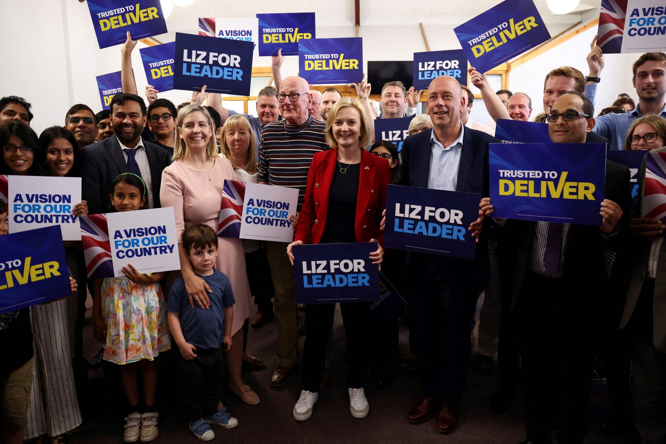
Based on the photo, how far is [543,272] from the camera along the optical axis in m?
2.16

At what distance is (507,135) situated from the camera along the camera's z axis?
282cm

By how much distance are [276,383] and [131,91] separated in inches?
98.0

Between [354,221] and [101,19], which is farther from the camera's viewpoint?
[101,19]

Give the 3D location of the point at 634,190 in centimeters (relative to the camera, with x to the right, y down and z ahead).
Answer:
(167, -17, 244)

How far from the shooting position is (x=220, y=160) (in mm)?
2762

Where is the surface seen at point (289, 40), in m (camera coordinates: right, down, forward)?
(-0.44, -1.85, 4.50)

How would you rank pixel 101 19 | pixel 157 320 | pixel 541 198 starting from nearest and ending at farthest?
pixel 541 198 → pixel 157 320 → pixel 101 19

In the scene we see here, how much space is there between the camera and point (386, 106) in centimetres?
450

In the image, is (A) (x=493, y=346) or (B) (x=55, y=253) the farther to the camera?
(A) (x=493, y=346)

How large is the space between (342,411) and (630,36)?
323 cm

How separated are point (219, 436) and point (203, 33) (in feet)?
13.1

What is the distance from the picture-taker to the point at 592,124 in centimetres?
227

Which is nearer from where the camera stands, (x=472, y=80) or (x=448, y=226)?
(x=448, y=226)

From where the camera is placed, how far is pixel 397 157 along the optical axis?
311 centimetres

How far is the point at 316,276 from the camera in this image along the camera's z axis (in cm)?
248

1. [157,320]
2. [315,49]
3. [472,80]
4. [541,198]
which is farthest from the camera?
[315,49]

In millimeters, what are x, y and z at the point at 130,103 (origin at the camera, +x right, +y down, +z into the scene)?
(-1255, -734, 2740)

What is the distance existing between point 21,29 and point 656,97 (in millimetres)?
7430

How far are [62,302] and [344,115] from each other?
1857 millimetres

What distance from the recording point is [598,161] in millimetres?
1928

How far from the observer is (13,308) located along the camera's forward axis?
1953mm

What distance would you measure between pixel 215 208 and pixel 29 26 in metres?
5.82
